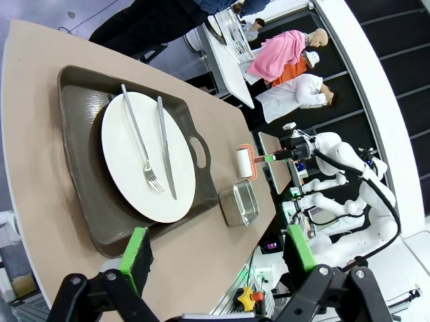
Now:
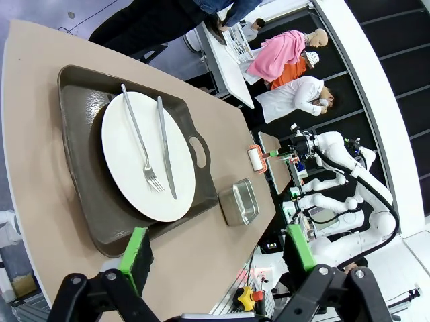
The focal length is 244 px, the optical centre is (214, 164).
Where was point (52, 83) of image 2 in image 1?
[52, 84]
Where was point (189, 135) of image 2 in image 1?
[189, 135]
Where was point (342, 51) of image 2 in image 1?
[343, 51]
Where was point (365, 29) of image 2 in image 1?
[366, 29]
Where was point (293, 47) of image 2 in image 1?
[293, 47]
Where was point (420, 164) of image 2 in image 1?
[420, 163]
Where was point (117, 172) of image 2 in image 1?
[117, 172]
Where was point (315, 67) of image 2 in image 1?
[315, 67]
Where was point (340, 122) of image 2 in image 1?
[340, 122]
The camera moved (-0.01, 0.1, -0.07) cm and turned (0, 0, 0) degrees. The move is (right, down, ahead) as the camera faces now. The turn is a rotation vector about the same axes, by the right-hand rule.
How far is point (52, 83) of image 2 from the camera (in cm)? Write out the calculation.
In image 1: (52, 84)
Lens distortion: too large to triangulate
Depth ≈ 29.6 cm
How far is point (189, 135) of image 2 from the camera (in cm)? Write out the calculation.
In image 1: (189, 135)
Lens distortion: small
Corrected for the turn = (189, 135) rotated by (0, 0, 0) degrees = (189, 135)
Shift in x = 189 - 189 = 0 px, too small to triangulate
Depth ≈ 62.3 cm
